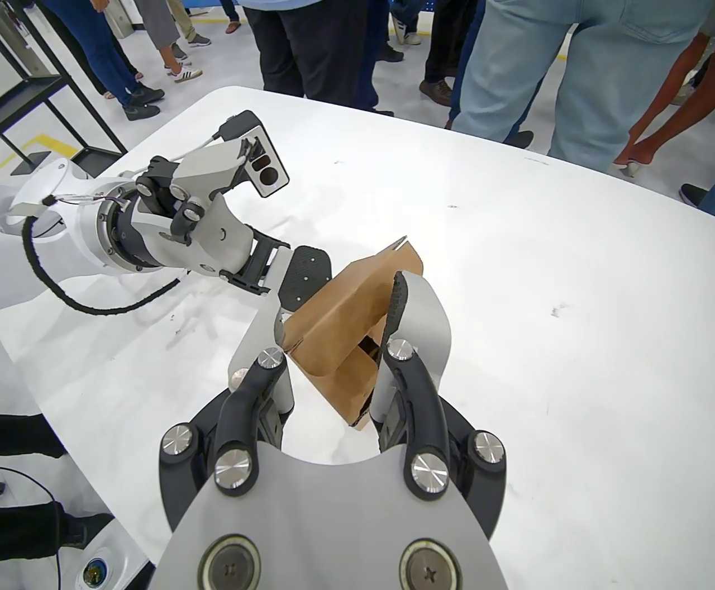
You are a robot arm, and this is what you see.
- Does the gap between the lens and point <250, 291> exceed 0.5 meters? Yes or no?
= No.
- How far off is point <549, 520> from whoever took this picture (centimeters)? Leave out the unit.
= 17.5
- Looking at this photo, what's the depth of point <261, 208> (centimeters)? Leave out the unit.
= 36.1
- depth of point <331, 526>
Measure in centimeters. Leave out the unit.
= 5.0
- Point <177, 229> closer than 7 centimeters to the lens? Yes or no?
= No.
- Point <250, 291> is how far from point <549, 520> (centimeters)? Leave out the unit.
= 28.2
